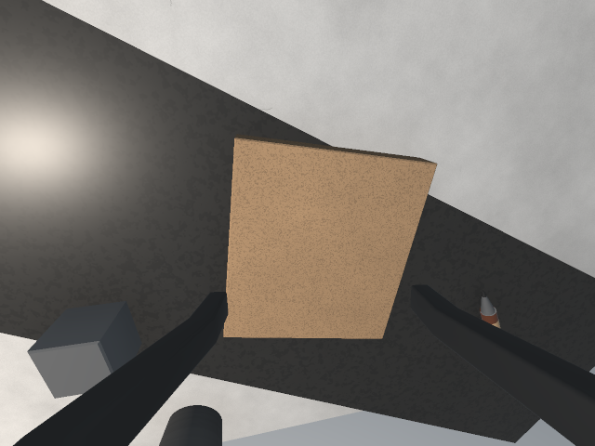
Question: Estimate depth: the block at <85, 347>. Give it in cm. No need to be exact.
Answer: Close to 17 centimetres.

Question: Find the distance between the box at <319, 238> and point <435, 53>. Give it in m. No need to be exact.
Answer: Around 0.13 metres.

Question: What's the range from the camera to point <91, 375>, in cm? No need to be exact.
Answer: 18 centimetres, roughly.

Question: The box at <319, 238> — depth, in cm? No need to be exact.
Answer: Roughly 19 centimetres.

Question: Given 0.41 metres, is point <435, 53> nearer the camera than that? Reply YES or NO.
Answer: YES

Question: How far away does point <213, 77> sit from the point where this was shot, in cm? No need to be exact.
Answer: 17 centimetres or so.

